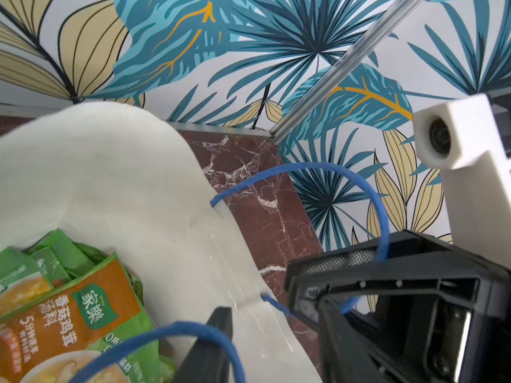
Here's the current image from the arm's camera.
Q: vertical offset of the green packet @ (x=18, y=358) from the tool axis in the tool frame? Roughly is fine.
A: Down by 14 centimetres.
Q: Is the green packet @ (x=18, y=358) leftward or rightward of the gripper?
A: Left.
Q: What's the remaining forward stroke to the green packet @ (x=18, y=358)? Roughly is fine.
A: 7 centimetres.
